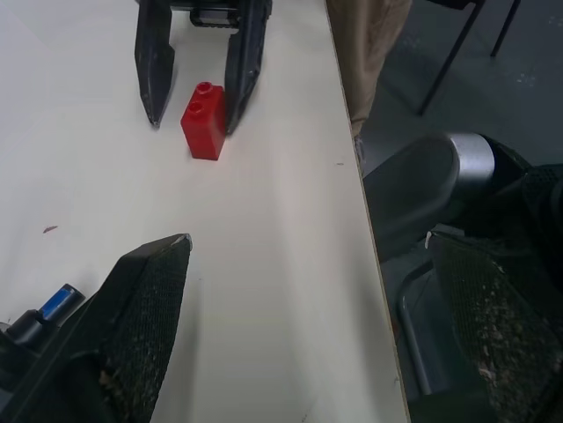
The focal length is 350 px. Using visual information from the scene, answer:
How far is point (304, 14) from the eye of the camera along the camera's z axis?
275mm

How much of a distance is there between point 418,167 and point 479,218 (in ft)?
0.240

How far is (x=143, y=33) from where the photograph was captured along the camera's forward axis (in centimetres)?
19.0

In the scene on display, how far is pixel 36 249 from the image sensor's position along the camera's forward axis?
0.554 feet

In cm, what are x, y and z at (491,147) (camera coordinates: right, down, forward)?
(19.3, -6.0, 31.7)

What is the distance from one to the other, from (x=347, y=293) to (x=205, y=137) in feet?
0.346

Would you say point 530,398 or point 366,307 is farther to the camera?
point 366,307

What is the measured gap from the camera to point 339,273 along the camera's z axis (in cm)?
16.0

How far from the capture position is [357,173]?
19.0 centimetres

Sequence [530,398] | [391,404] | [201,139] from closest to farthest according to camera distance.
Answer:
[530,398] → [391,404] → [201,139]

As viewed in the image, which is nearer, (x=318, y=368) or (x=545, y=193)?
(x=318, y=368)

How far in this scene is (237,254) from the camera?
16.6cm

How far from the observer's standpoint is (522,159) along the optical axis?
32.0 centimetres

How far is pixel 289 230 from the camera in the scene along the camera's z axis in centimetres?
17.2

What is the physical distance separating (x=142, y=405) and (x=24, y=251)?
5.65 inches

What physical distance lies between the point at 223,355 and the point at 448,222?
277 mm

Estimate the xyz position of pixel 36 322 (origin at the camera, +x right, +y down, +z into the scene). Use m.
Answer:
(-0.093, 0.041, 0.130)

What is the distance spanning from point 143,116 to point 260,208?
3.98 inches

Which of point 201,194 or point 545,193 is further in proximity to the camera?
point 545,193

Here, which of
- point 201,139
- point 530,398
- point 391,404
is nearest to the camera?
point 530,398

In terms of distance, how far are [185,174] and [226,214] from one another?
0.037 meters

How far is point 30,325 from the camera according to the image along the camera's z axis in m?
0.128

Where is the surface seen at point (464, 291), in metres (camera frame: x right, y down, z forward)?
(0.043, 0.019, 0.082)
